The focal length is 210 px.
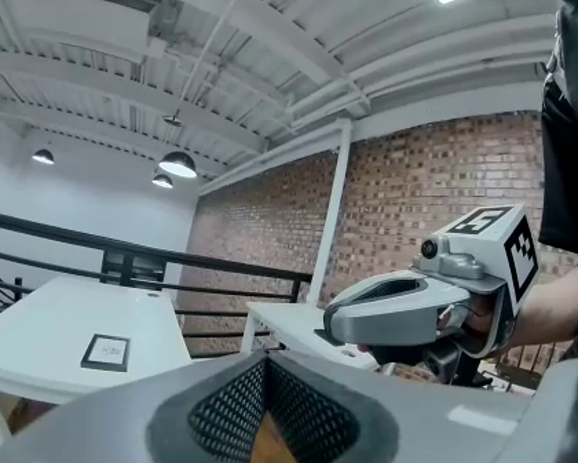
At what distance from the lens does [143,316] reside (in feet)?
2.12

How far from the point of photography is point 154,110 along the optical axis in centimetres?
222.5

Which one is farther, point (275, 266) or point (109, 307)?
point (275, 266)

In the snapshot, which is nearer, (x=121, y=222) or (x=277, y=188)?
(x=277, y=188)

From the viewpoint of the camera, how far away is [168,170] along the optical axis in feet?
8.02

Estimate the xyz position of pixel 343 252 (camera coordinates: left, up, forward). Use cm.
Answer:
(-48.6, -18.6, 182.1)

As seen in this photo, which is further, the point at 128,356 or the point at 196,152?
the point at 196,152

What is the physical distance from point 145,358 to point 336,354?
0.71 metres

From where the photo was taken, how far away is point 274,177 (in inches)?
119.35

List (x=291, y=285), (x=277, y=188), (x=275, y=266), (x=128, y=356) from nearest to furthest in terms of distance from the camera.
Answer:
(x=128, y=356) < (x=291, y=285) < (x=275, y=266) < (x=277, y=188)

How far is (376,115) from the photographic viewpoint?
183.5 centimetres

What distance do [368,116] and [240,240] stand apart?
2534mm

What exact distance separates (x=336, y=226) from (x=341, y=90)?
51.94 inches

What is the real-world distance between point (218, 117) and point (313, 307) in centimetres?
292.1

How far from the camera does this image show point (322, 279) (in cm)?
177.5

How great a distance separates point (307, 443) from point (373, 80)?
2239mm

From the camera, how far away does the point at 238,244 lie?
339.7 cm

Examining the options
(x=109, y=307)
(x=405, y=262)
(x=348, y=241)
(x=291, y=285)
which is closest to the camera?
(x=109, y=307)

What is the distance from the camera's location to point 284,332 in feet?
3.11

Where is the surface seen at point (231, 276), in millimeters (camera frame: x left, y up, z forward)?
(959, -751, 3329)

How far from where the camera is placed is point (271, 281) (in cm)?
248.9

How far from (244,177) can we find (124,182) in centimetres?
313.2

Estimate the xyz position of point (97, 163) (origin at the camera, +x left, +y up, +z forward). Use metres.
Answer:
(4.417, 1.725, 3.609)
